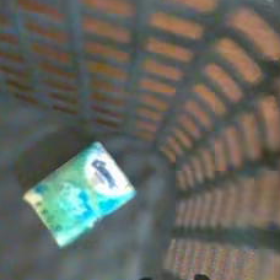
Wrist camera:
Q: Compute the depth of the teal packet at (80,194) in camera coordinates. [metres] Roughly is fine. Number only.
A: 0.31
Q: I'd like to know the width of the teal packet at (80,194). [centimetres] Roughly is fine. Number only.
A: 5
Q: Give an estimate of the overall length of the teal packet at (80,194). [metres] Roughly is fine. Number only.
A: 0.07
